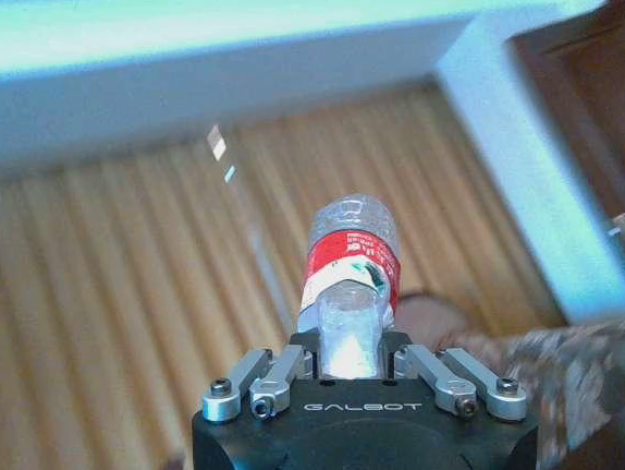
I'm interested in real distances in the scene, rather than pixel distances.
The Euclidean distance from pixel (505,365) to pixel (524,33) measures 1.63 meters.
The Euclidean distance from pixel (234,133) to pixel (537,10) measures 1.91 meters.
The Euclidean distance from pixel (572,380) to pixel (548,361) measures 0.16 meters.
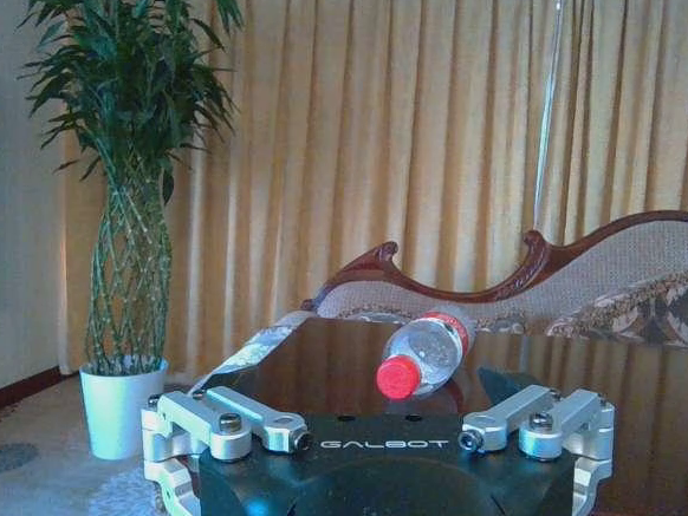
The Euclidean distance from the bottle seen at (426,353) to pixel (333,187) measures 2.05 meters.
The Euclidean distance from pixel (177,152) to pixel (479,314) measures 1.72 meters.
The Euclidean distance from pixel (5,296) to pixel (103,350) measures 0.76 meters.
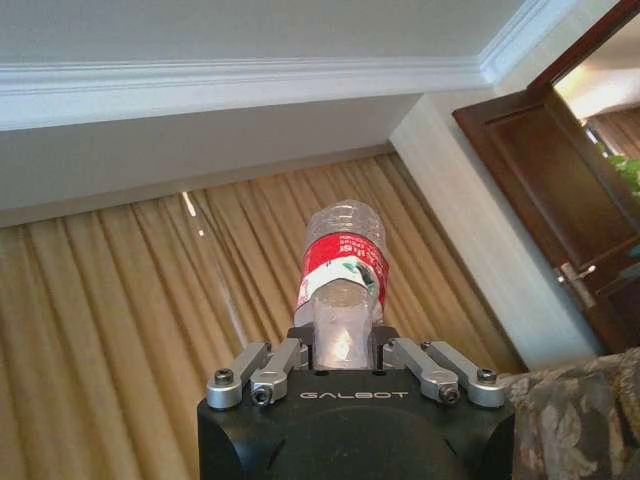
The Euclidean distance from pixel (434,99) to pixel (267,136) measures 1.07 meters.
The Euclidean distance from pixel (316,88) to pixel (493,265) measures 1.43 meters.
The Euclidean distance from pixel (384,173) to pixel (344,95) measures 1.19 meters.
